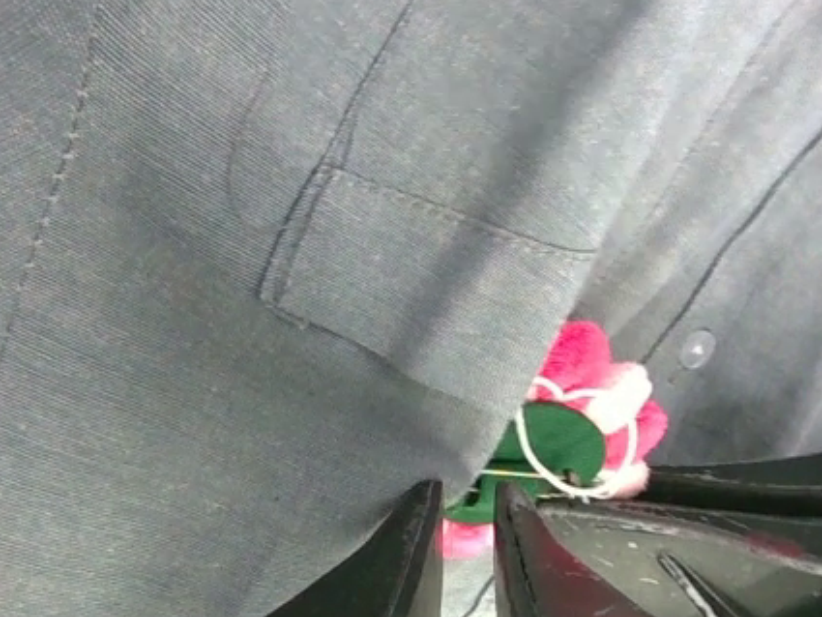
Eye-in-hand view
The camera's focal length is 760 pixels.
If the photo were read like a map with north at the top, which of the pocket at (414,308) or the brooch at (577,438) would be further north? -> the pocket
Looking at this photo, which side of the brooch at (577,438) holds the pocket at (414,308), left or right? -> left
